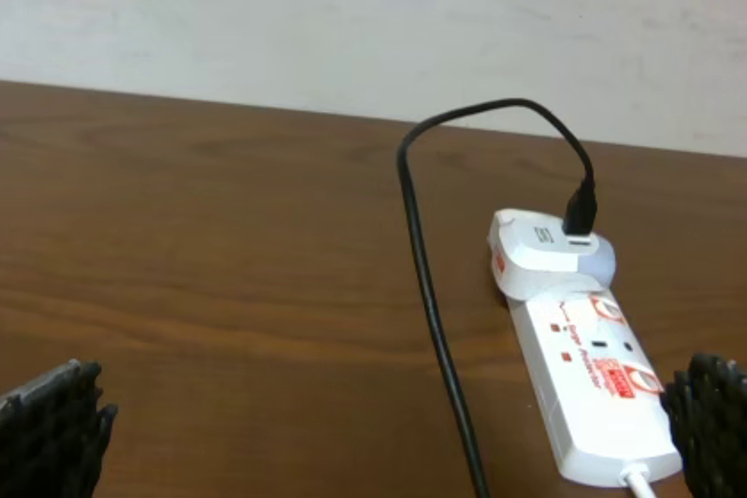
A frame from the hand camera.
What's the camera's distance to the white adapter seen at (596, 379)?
302 millimeters
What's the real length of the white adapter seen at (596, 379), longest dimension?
158 millimeters
